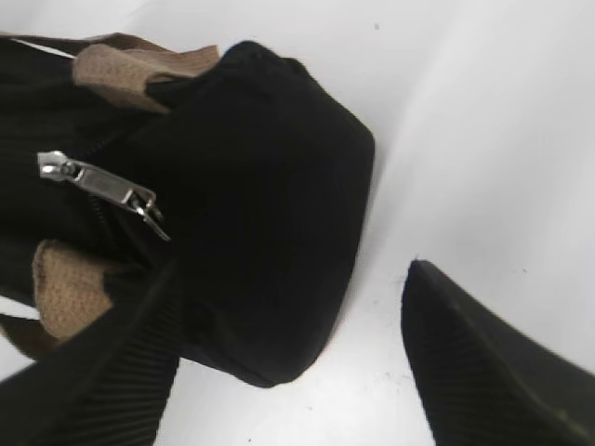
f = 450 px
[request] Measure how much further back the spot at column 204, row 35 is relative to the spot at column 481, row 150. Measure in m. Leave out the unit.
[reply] 0.071
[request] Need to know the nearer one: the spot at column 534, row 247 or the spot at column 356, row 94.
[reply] spot at column 534, row 247
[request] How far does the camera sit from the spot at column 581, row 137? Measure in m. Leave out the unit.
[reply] 0.280
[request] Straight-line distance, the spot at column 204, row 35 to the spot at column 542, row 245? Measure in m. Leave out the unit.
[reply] 0.288
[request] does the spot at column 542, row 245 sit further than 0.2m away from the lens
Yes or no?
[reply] yes
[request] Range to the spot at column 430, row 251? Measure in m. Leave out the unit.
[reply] 0.296
